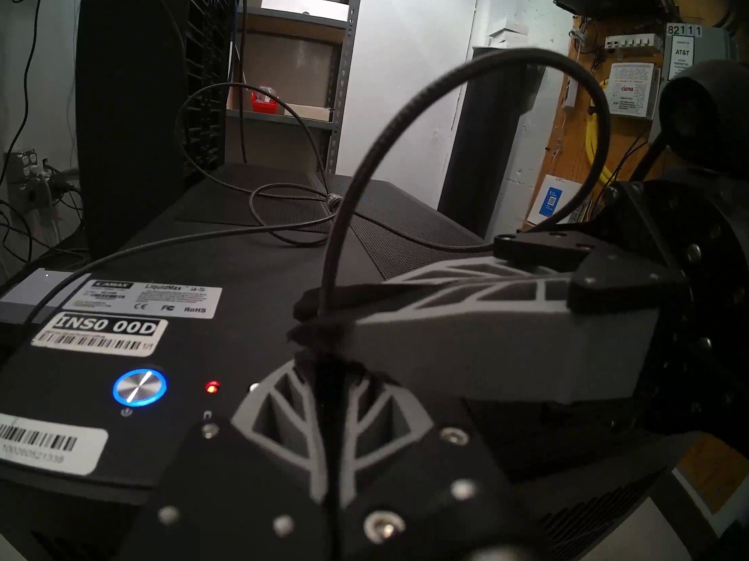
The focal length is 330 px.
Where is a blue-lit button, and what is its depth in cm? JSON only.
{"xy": [140, 386], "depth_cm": 10.5}
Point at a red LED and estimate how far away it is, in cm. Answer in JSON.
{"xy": [212, 386], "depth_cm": 11.2}
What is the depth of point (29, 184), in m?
0.96
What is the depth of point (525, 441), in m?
0.11
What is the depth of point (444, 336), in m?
0.08
